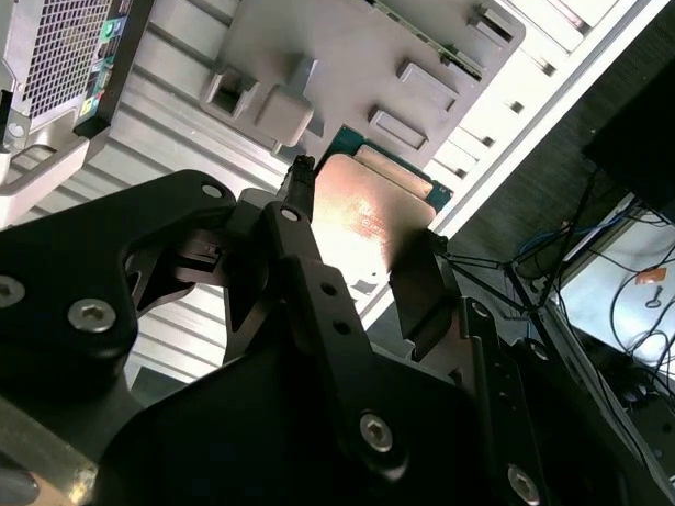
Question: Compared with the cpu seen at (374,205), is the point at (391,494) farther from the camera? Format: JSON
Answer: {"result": false}

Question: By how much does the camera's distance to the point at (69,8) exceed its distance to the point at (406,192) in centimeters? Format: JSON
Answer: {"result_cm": 11.8}

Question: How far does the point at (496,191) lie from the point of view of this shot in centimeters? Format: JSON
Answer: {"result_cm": 137.9}

